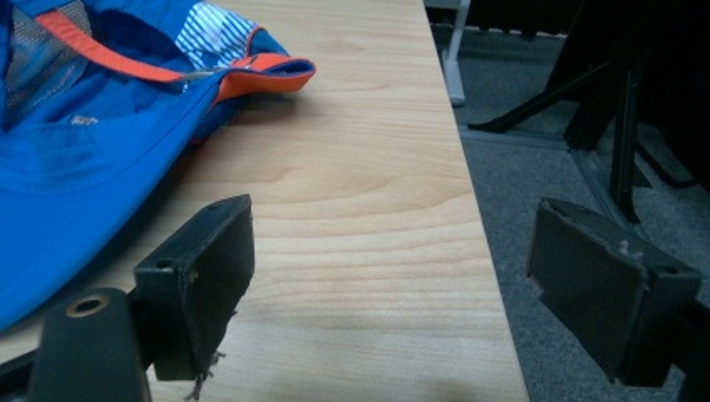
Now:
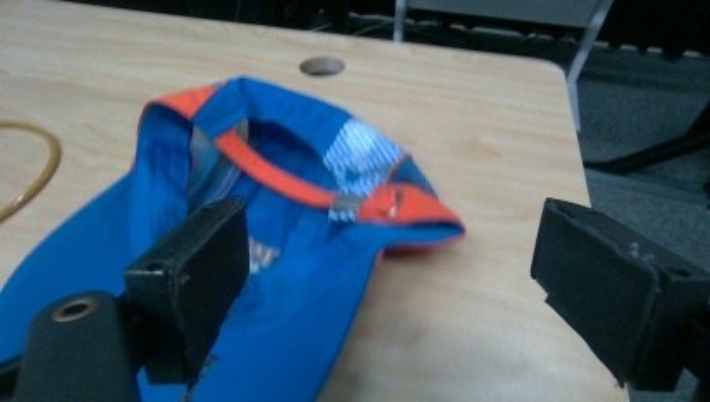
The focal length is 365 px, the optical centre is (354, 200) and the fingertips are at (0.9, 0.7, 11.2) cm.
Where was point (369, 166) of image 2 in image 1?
[224, 42]
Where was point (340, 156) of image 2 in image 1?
[193, 37]
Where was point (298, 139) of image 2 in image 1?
[149, 30]
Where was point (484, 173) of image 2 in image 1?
[348, 61]
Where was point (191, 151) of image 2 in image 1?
[13, 46]
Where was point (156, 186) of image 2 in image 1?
out of view
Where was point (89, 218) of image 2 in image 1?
out of view
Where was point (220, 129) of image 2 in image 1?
[41, 9]
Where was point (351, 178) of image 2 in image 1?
[208, 59]
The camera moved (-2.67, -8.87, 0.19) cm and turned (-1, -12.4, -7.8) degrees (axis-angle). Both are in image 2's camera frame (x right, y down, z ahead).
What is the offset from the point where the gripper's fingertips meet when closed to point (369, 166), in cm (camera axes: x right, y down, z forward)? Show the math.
In image 1: (224, 42)
Lens distortion: small
With the camera's turn undone = (224, 42) rotated by (1, 12.4, 7.8) degrees = (329, 31)
Disparity in y = 31 − 166 = -135 px
Pixels from centre = 31 − 200 = -169 px
Depth = (focal length × move down − pixels from centre × move ahead) / disparity = (365 × (-8.87) − (-169) × 0.19) / (-135) = (-3237.55 − (-32.11)) / (-135) = -3205.44 / (-135) = 23.7 cm
Right of the camera = (x − centre x) × depth / focal length = (369 − 354) × 23.7 / 365 = 1.0 cm
Down from the camera = (y − centre y) × depth / focal length = (166 − 200) × 23.7 / 365 = -2.2 cm
Offset = (right, down, depth) − fingertips = (1.0, -2.2, 23.7) − (0.9, 0.7, 11.2) = (0.1, -2.9, 12.5) cm
Is that point where the fingertips would close? no
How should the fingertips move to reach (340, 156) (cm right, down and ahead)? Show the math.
In image 1: (193, 37)
Lens distortion: small
With the camera's turn undone = (193, 37) rotated by (1, 12.4, 7.8) degrees = (301, 25)
Disparity in y = 25 − 156 = -131 px
Pixels from centre = 25 − 200 = -175 px
Depth = (focal length × move down − pixels from centre × move ahead) / disparity = (365 × (-8.87) − (-175) × 0.19) / (-131) = (-3237.55 − (-33.25)) / (-131) = -3204.3 / (-131) = 24.5 cm
Right of the camera = (x − centre x) × depth / focal length = (340 − 354) × 24.5 / 365 = -0.9 cm
Down from the camera = (y − centre y) × depth / focal length = (156 − 200) × 24.5 / 365 = -3.0 cm
Offset = (right, down, depth) − fingertips = (-0.9, -3.0, 24.5) − (0.9, 0.7, 11.2) = (-1.8, -3.7, 13.3) cm
Is that point where the fingertips would close? no
